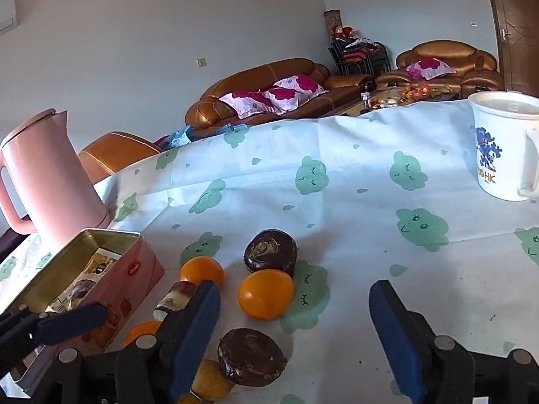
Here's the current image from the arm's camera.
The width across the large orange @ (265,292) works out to 3.8 centimetres.
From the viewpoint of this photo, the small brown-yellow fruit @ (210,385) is 13.7 centimetres away.
